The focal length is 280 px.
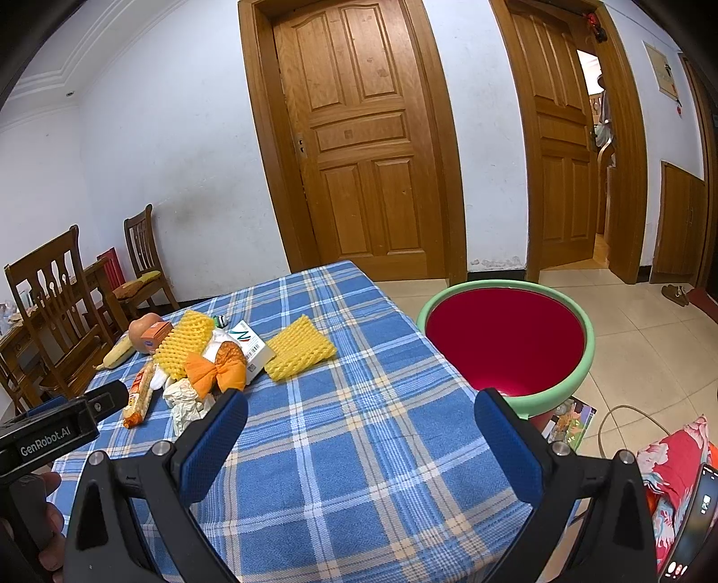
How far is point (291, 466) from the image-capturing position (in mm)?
184

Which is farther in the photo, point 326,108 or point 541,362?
point 326,108

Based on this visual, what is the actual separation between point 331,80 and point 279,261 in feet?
3.70

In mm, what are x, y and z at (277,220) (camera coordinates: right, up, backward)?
(-446, 496, -1391)

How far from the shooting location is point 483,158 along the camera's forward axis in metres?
1.06

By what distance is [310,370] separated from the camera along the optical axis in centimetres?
28.1

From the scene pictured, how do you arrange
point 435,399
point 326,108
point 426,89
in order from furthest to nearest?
point 326,108 → point 426,89 → point 435,399

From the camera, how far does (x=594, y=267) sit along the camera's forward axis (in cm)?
143.0

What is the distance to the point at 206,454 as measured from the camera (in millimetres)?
69

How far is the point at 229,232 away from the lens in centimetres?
147.2

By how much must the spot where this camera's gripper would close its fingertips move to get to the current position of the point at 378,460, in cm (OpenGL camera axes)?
(1.2, -7.2, -5.0)

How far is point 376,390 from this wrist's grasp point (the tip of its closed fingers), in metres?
0.12

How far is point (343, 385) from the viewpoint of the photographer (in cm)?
25.5

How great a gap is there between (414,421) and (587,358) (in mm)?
215

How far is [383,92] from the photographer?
113.2cm

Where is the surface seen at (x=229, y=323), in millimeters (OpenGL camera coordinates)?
(-211, -19, -412)

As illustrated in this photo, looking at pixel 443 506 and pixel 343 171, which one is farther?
pixel 343 171

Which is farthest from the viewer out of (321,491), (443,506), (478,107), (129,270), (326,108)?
(129,270)

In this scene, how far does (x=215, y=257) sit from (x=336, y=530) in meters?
1.78

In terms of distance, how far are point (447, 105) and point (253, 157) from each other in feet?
3.31

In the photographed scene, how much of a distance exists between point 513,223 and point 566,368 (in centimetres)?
113.6

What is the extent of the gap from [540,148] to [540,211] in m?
0.33

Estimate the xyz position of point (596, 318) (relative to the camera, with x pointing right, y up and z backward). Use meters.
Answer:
(1.196, -0.034, -1.009)

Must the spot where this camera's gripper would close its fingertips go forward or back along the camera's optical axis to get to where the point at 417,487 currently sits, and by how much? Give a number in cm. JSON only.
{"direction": "forward", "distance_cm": 2.6}

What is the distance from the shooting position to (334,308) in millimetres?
392

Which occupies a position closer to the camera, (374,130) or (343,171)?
(374,130)

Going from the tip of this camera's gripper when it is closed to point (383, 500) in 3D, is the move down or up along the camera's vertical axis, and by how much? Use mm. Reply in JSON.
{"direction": "down", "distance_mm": 88}
